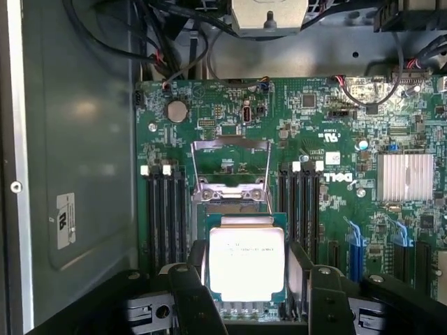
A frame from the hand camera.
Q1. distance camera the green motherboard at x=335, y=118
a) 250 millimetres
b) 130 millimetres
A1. a) 250 millimetres

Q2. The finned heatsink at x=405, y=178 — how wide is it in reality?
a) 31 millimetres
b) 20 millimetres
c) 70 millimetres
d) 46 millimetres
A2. d) 46 millimetres

